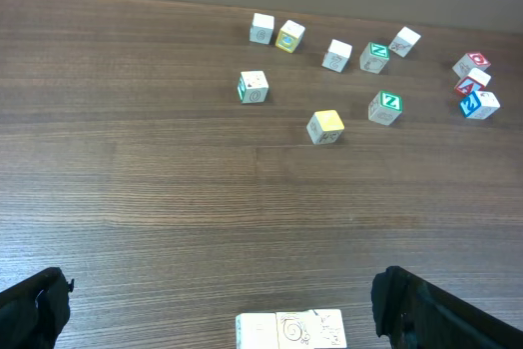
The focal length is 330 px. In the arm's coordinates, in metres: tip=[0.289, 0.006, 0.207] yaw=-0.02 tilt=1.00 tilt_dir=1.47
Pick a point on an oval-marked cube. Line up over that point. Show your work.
Oval-marked cube: pixel (325, 127)
Going straight down, the gripper lands at: (192, 336)
Gap right in the picture ≈ 0.147 m
Gap up in the picture ≈ 0.224 m
Picture right, in the arm's axes = (cos(yaw), sin(yaw)) = (cos(-0.02), sin(-0.02)) = (1.000, -0.020)
Picture up, in the arm's axes = (-sin(yaw), cos(yaw)) = (0.020, 1.000)
Move = gap right × picture right + gap up × picture up = 0.147 × (1.000, -0.020) + 0.224 × (0.020, 1.000) = (0.151, 0.221) m
New position = tip + move = (0.289, 0.006) + (0.151, 0.221) = (0.440, 0.227) m
Length of the move = √(0.151² + 0.221²) = 0.268 m
Already lined up (within 0.02 m)? 0.268 ≥ 0.02, so no
